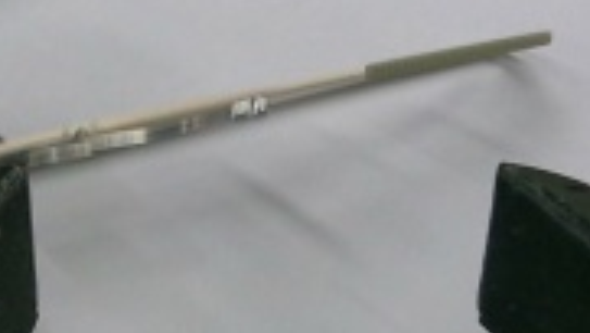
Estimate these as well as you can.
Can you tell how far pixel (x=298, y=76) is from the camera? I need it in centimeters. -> Roughly 34.3 cm from the viewpoint.
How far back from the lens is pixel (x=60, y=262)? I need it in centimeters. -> Its depth is about 26.1 cm.
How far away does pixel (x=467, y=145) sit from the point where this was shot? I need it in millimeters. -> 310 mm or so.
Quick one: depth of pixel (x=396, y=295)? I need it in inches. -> 10.0 in, roughly.
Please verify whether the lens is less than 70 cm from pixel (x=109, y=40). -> Yes.
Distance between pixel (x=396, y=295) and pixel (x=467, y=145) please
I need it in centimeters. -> Close to 8.6 cm.
